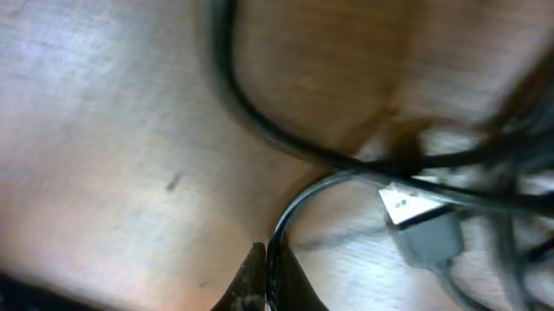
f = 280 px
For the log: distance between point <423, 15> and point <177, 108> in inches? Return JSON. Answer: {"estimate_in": 2}
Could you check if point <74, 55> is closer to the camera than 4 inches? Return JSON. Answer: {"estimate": true}
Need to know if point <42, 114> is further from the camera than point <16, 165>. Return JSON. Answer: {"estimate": false}
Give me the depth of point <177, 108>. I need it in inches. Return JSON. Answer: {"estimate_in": 3}
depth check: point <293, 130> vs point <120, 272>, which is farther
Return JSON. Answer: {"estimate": "point <120, 272>"}
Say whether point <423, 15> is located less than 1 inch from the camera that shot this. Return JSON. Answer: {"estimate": false}
